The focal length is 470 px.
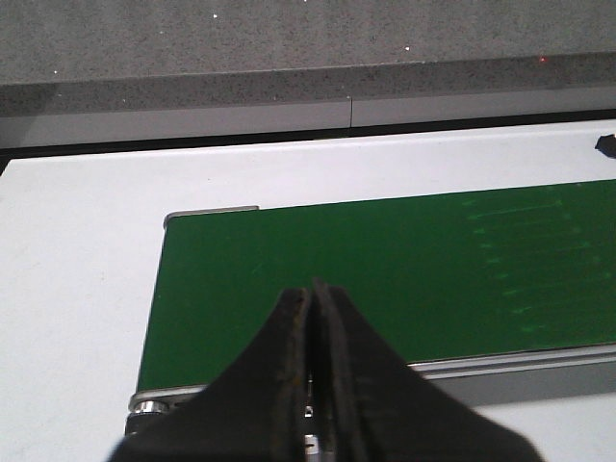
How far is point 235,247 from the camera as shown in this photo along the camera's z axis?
0.369 meters

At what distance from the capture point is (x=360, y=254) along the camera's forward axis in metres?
0.359

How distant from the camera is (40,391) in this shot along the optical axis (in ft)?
1.186

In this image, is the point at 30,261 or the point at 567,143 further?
the point at 567,143

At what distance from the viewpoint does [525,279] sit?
337 mm

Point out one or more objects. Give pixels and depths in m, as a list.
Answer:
- belt (385, 269): 0.348 m

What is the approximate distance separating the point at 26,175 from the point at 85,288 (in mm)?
202

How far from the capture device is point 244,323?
1.049ft

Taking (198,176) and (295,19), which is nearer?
(198,176)

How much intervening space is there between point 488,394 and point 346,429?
300 millimetres

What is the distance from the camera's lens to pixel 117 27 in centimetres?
60.1

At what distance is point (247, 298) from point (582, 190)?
0.956 ft

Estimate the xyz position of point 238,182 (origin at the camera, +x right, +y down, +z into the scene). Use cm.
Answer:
(-7.9, -3.0, 52.7)

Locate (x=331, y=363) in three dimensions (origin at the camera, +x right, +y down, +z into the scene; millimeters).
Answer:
(4, 28, 87)

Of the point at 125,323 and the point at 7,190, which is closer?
the point at 125,323

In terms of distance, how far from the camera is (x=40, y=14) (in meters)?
0.636

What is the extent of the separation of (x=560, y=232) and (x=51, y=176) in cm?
52.3

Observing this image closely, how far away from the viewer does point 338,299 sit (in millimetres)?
108
